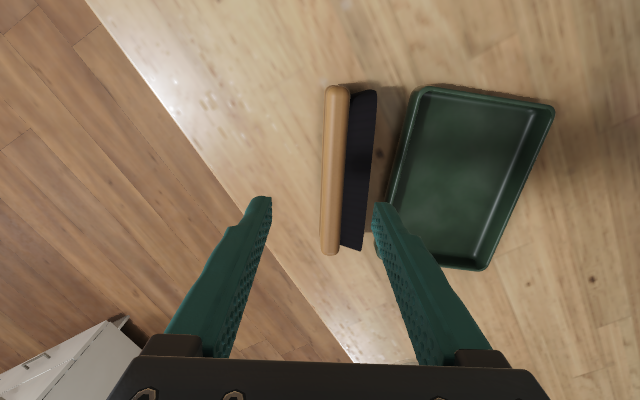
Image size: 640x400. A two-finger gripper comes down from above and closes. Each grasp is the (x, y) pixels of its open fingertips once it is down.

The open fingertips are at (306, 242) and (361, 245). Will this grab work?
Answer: No

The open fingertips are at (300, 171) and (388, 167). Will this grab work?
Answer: Yes

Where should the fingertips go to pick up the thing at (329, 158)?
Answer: [[311, 169], [376, 171]]

